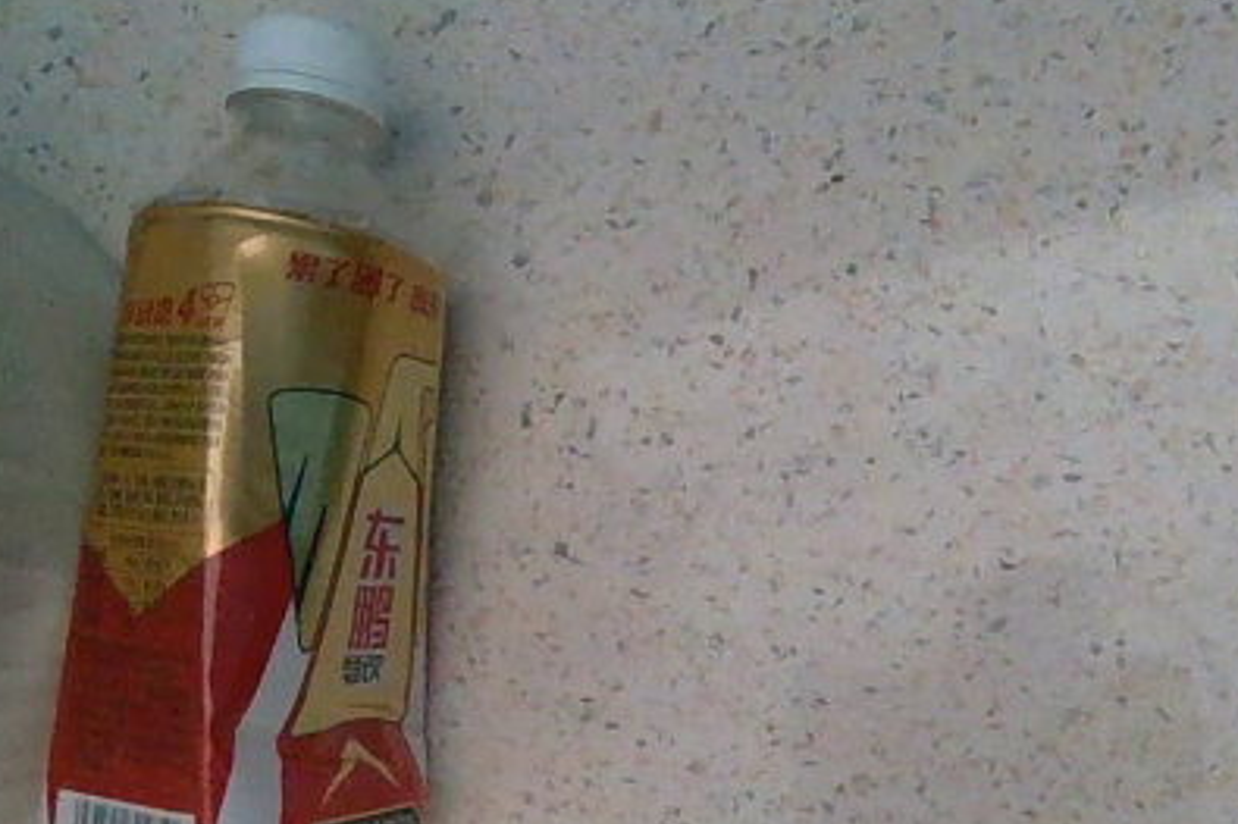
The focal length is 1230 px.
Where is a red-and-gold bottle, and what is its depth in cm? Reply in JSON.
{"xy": [261, 584], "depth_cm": 22.7}
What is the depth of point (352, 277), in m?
0.236
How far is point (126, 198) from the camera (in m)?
0.306
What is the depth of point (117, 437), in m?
0.232
